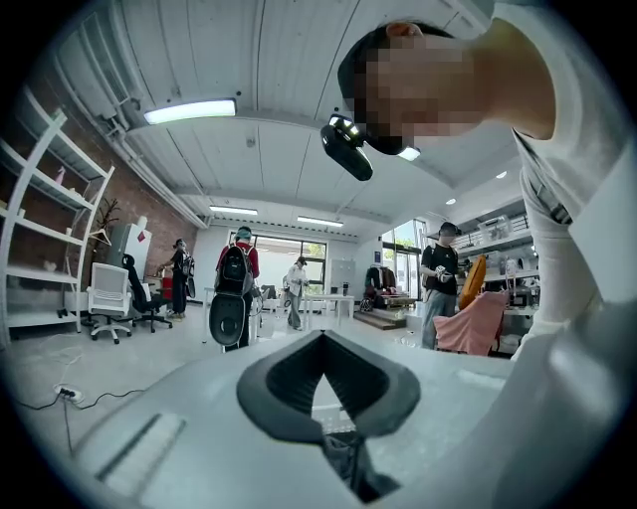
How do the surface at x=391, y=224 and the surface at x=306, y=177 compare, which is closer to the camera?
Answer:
the surface at x=306, y=177
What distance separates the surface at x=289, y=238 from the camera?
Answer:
approx. 5.30 m
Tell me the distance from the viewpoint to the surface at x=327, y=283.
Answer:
approx. 5.23 m
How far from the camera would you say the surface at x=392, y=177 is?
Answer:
approx. 2.40 m
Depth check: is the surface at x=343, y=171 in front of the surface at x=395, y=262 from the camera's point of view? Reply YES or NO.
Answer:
YES
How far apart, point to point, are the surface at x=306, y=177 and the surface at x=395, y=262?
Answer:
approx. 4.95 m
